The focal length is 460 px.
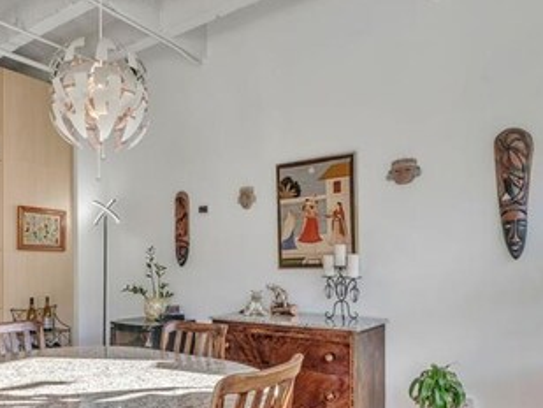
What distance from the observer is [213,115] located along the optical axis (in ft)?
13.0

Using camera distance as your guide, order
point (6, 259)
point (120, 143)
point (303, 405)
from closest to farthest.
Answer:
point (120, 143) → point (303, 405) → point (6, 259)

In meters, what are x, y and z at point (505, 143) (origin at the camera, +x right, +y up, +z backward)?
(1.29, 0.32, -2.72)

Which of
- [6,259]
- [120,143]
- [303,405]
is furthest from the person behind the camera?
[6,259]

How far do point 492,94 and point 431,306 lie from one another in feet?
4.23

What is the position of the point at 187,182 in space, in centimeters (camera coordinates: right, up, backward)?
(-75, 17, -405)

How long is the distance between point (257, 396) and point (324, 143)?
2335 millimetres

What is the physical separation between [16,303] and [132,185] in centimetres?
150

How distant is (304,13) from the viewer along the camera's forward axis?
3.57m

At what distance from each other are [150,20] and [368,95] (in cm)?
179

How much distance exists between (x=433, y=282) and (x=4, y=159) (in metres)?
3.61

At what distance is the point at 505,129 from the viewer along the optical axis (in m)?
2.76

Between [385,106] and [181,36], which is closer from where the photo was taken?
[385,106]

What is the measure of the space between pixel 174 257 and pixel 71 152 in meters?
1.61

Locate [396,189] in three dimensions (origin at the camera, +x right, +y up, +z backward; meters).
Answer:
(0.79, 0.08, -3.07)

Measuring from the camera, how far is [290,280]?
11.2 ft

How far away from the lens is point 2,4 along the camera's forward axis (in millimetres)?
3790

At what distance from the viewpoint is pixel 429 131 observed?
3.00 metres

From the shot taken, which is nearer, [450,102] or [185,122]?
[450,102]

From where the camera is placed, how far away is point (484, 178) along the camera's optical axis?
110 inches

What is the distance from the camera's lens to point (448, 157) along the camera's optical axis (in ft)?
9.57

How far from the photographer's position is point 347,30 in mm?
3376

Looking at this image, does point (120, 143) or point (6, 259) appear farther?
point (6, 259)
